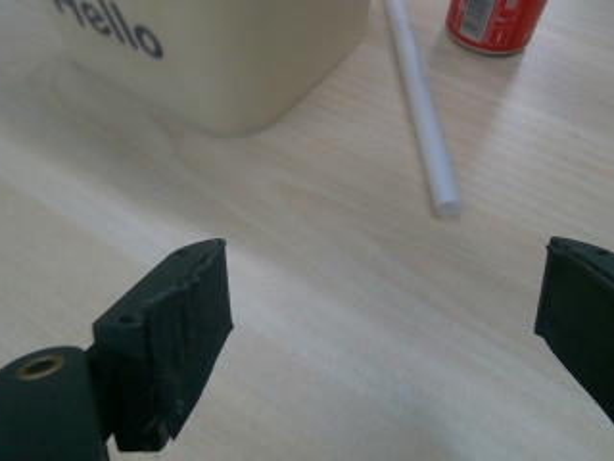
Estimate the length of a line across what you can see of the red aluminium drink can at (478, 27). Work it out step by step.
True size ≈ 5.1 cm
Edges: (448, 27), (534, 27)
Apparent size = 534 − 448 = 86 px
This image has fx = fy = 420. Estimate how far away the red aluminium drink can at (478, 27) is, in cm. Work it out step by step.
Distance from the camera = focal length × true size / apparent size = 420 × 5.1 / 86 = 24.9 cm
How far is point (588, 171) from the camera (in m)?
0.216
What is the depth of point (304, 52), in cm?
21.2
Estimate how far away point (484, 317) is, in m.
0.168
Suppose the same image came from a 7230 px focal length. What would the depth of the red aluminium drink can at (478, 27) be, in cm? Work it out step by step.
Distance from the camera = focal length × true size / apparent size = 7230 × 5.1 / 86 = 428.8 cm
